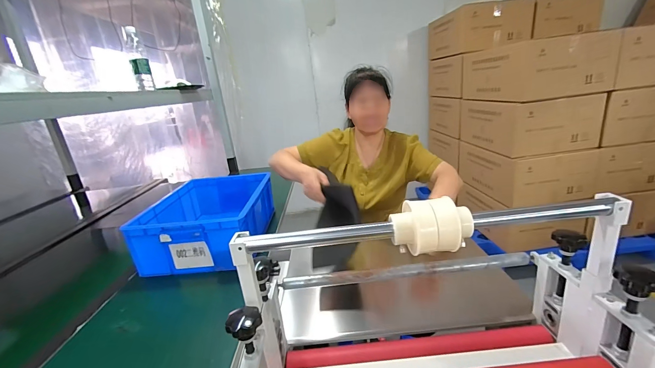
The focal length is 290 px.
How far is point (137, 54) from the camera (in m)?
1.025
